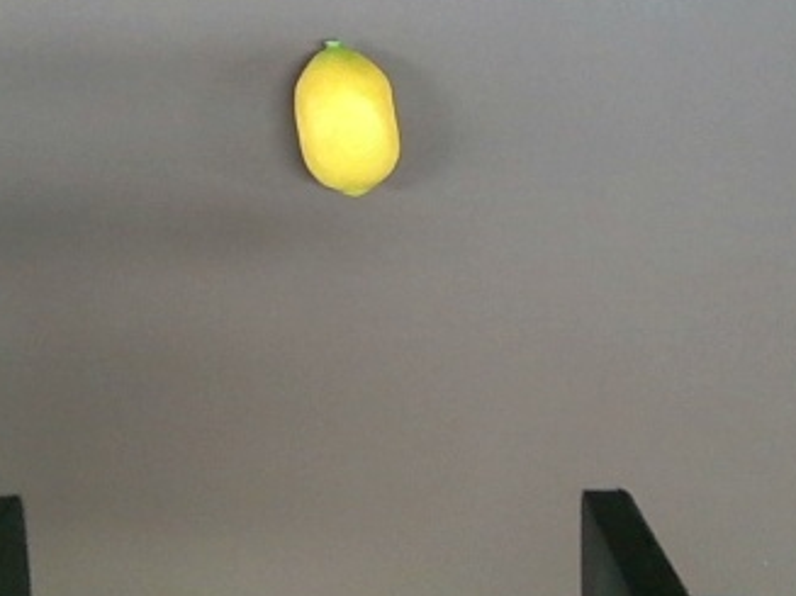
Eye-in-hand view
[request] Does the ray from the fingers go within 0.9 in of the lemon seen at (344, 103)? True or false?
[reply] False.
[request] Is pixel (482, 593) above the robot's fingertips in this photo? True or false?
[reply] False.
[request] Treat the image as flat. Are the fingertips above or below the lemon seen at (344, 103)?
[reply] In the image, the fingertips are below the lemon seen at (344, 103).
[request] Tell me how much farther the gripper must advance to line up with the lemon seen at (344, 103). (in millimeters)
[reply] 387 mm ahead.
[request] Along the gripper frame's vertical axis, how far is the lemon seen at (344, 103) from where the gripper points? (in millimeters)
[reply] The gripper should go 49 mm up.
